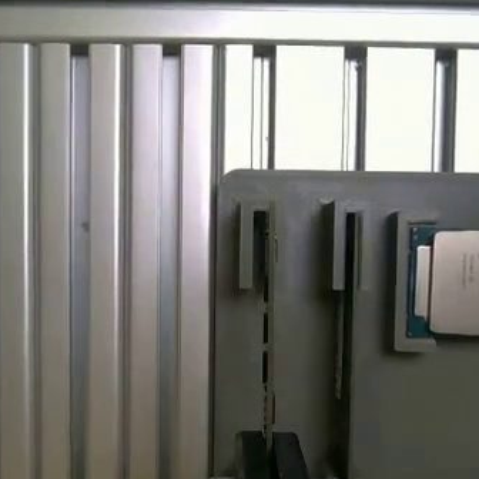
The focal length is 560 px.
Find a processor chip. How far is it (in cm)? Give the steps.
Position in the image: (478, 298)
Endpoints: (476, 231), (476, 335)
Size in the image = 335 - 231 = 104 px
Actual size ~ 4.2 cm
Depth = focal length * actual size / size in the image = 560 * 4.2 / 104 = 22.6 cm
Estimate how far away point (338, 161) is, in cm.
24.5
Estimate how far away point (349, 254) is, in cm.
22.2
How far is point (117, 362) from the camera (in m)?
0.250
